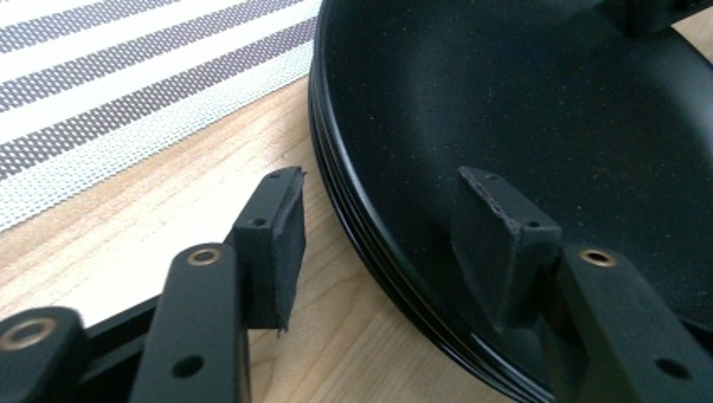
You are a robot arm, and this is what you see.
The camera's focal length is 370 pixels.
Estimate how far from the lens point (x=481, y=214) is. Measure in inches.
Looks like 3.4 inches.
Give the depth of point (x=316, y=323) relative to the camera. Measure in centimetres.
Maybe 11.9 centimetres.
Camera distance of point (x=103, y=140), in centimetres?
12.3 centimetres or so.
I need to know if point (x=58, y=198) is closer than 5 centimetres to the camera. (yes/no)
No
